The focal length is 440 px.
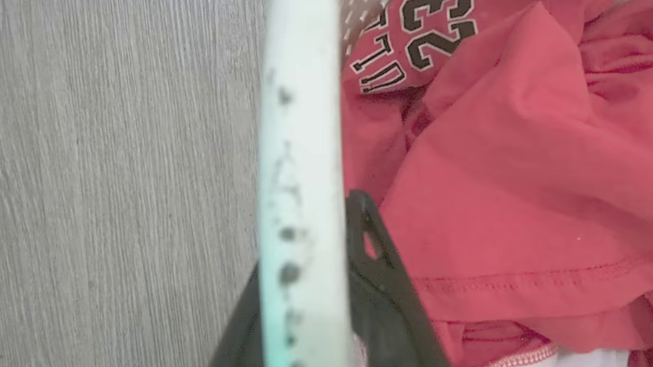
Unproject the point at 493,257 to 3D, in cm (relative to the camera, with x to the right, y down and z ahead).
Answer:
(5.5, 2.4, 14.7)

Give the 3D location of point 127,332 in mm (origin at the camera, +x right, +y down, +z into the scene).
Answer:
(-150, 111, 344)

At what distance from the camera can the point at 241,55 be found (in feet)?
1.09

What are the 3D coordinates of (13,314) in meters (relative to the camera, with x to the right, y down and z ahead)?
(-0.231, 0.097, 0.335)

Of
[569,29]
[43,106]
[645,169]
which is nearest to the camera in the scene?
[645,169]

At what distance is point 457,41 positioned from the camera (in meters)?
0.16

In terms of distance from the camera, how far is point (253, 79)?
1.099ft

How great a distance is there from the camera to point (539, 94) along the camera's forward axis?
0.418 ft

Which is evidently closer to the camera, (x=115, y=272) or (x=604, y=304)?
(x=604, y=304)

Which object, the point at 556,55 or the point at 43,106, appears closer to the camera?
the point at 556,55

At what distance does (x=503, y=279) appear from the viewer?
0.15m

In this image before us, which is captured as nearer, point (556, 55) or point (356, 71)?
point (556, 55)

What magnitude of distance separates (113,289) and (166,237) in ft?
0.18

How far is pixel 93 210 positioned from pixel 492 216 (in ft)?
0.97

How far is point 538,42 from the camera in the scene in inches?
5.05

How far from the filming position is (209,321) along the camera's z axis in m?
0.35

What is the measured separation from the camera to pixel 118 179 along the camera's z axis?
33.1 centimetres

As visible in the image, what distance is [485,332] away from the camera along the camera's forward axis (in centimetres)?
17.0

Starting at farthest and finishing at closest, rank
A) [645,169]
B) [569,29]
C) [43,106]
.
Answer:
[43,106], [569,29], [645,169]

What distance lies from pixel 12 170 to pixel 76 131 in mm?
54

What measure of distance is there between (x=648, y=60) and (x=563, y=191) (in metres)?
0.08

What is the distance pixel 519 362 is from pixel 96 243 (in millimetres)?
295

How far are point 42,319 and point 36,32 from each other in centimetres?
21.3
